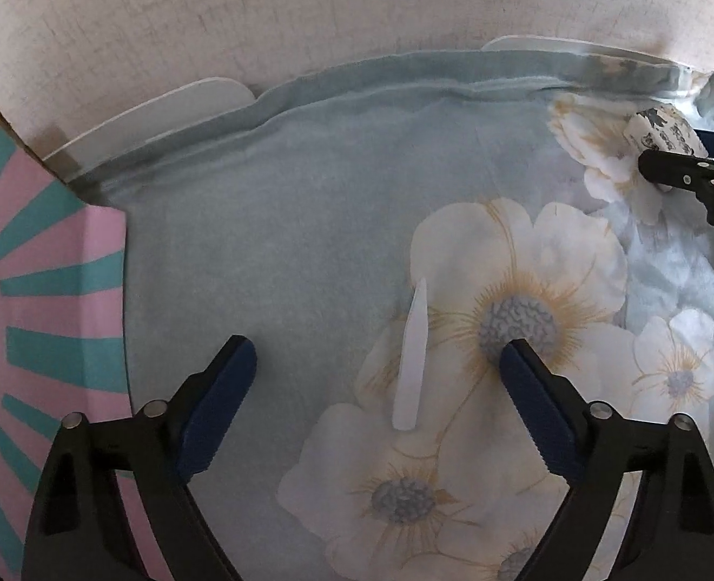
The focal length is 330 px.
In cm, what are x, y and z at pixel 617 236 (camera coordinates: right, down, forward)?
(12.4, -2.4, 12.0)

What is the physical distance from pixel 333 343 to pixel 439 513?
0.08 meters

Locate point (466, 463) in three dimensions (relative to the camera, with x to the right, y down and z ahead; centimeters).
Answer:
(3.8, 6.3, 10.3)

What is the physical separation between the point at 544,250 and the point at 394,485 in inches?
4.32

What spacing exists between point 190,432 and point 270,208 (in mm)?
93

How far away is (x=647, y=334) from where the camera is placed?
0.355 feet

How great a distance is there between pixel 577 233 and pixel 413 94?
9.7 cm

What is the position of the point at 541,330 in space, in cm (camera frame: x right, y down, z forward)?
(7.2, 1.6, 11.4)

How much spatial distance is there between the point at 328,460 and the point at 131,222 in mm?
139

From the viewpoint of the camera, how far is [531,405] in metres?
0.08

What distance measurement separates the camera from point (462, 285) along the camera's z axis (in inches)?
4.76

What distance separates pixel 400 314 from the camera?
12.0 cm

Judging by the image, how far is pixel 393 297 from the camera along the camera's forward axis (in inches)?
4.77

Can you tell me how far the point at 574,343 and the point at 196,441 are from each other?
0.14m

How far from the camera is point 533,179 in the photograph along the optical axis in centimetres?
12.9

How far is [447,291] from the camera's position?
12.1 centimetres

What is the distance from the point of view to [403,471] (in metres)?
0.10

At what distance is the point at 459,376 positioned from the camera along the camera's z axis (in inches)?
4.43

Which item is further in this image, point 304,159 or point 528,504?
point 304,159
